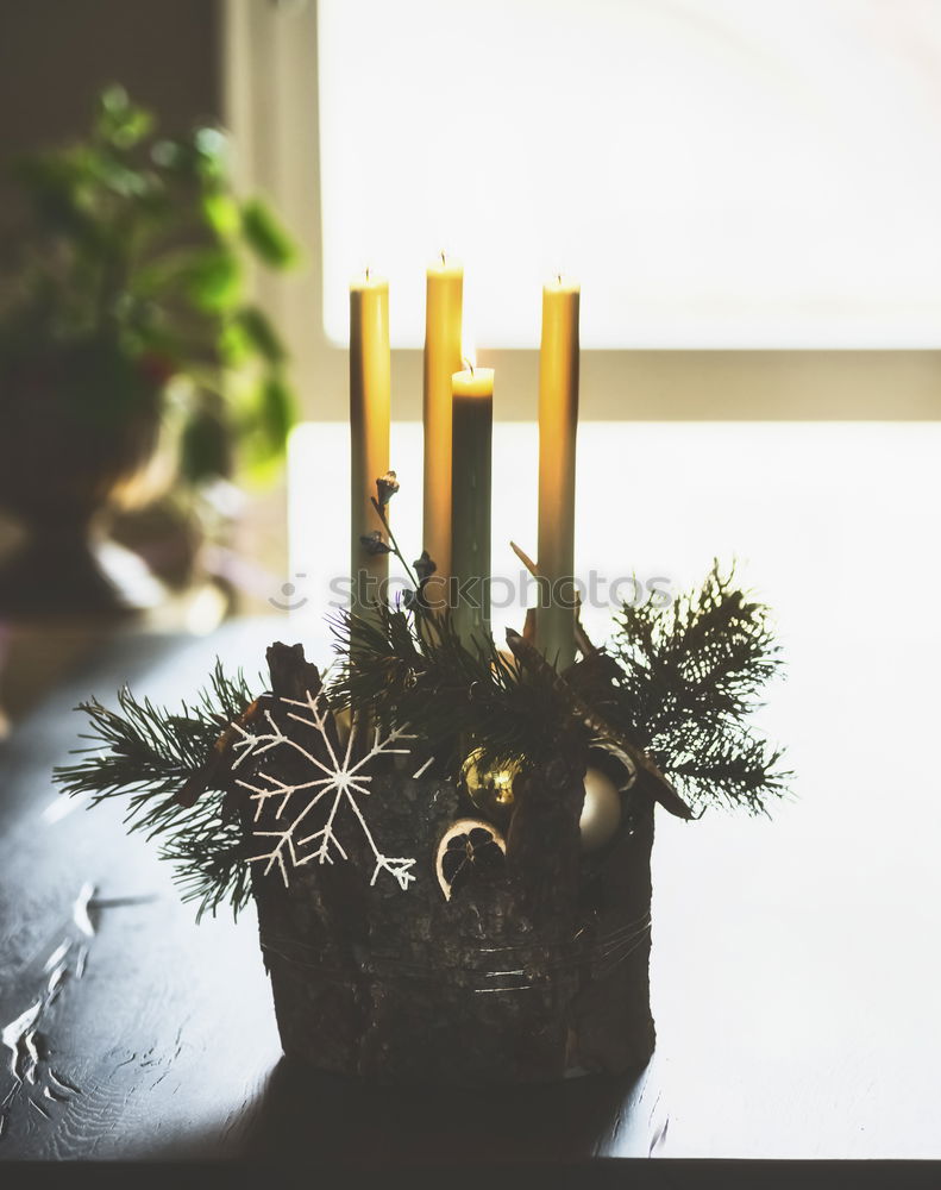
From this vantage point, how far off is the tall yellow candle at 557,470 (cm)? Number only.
113.4
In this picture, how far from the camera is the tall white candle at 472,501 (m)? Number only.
1.126
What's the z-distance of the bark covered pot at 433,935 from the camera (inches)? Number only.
44.9
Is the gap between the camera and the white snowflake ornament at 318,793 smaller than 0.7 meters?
no
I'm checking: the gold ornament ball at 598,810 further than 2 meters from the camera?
no
